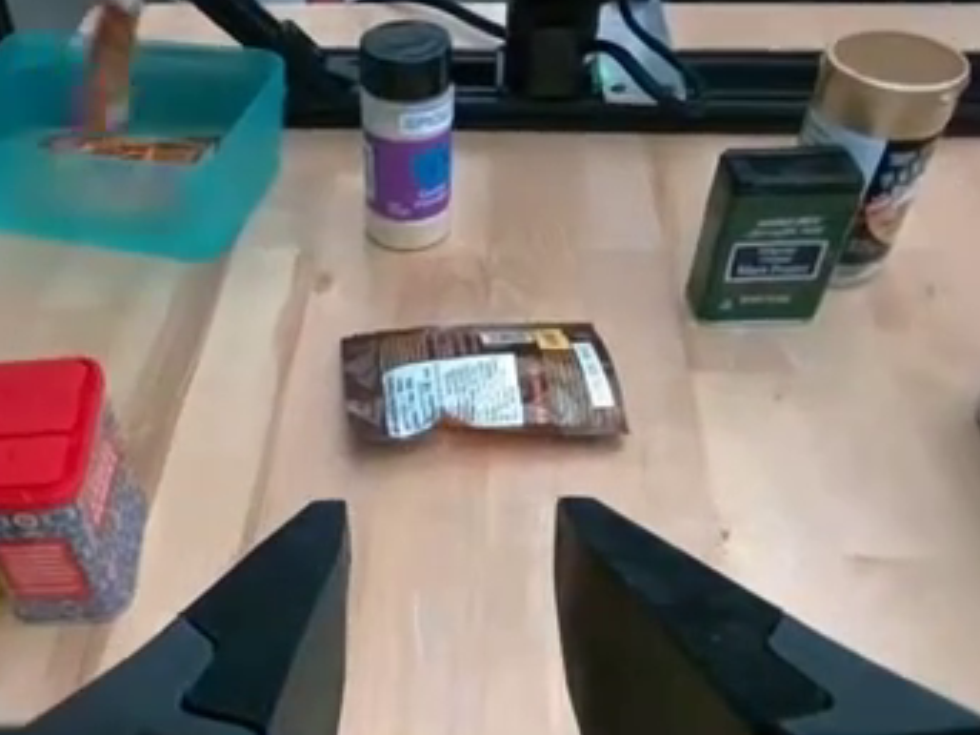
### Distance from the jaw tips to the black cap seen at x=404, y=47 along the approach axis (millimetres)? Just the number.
369

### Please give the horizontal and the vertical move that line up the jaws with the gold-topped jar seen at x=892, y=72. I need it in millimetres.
right: 231 and up: 38

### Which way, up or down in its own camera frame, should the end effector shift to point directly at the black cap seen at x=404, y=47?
up

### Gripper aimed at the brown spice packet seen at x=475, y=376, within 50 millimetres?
no

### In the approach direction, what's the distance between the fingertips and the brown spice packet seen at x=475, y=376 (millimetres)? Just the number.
295

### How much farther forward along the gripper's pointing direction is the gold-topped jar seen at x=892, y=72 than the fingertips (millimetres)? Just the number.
347

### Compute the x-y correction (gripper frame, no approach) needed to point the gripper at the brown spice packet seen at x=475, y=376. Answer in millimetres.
right: 39 and down: 91

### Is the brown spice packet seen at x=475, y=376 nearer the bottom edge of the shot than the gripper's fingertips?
no

